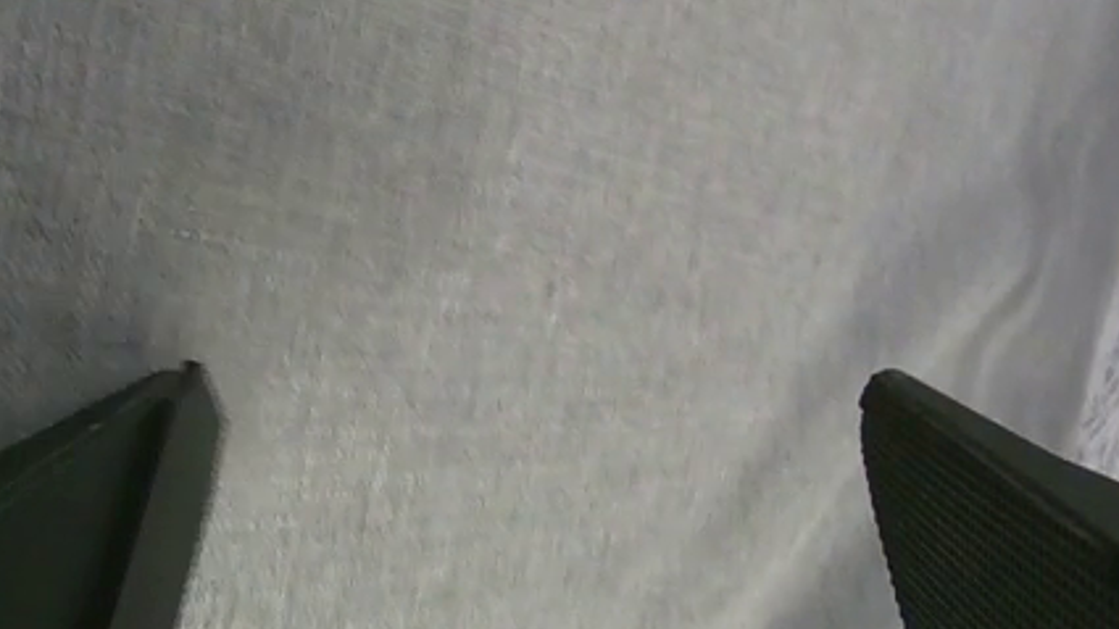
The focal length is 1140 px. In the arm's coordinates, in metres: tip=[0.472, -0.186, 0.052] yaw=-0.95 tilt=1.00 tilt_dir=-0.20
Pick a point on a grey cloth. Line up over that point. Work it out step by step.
Grey cloth: at (501, 38)
Where the gripper would land: (353, 326)
Error right in the image: about 0.032 m
Error up in the image: about 0.041 m
Image right, in the arm's axes = (cos(yaw), sin(yaw)) = (cos(-0.95), sin(-0.95)) = (0.582, -0.813)
Image up, in the arm's axes = (-sin(yaw), cos(yaw)) = (0.813, 0.582)
Move = error right * image right + error up * image up = 0.032 * (0.582, -0.813) + 0.041 * (0.813, 0.582) = (0.052, -0.002) m
Target = tip + move = (0.472, -0.186) + (0.052, -0.002) = (0.524, -0.188) m
Length of the move = sqrt(0.052^2 + (-0.002)^2) = 0.052 m
Lined up before the move (within 0.02 m)? 0.052 >= 0.02, so no
